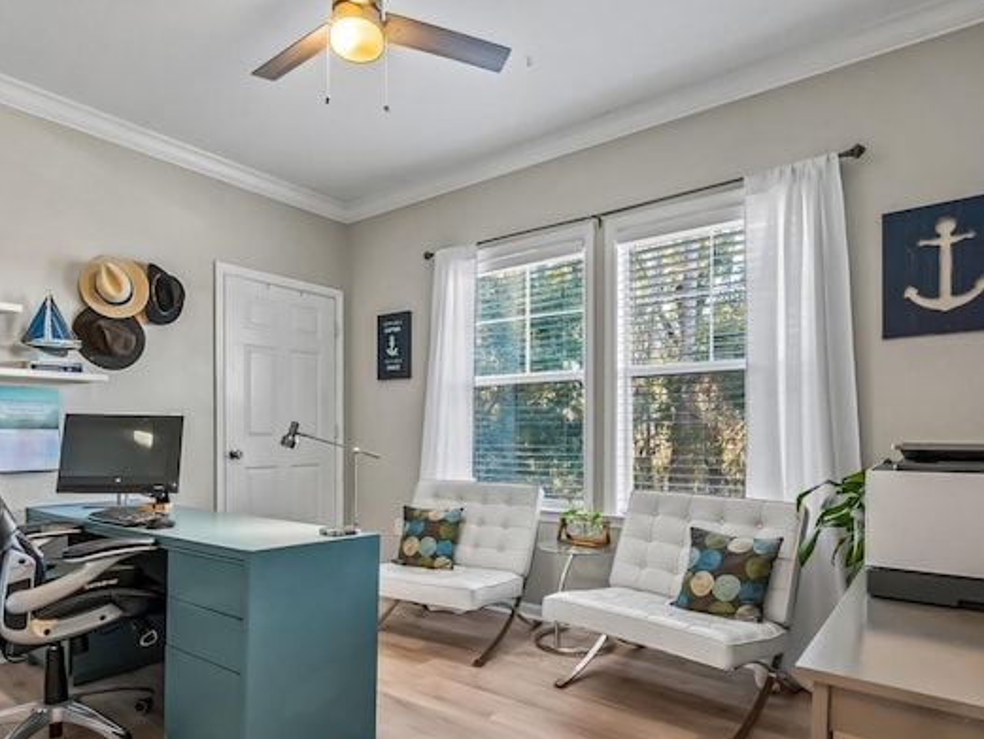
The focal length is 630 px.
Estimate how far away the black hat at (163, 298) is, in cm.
360.9
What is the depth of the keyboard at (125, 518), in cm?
254.5
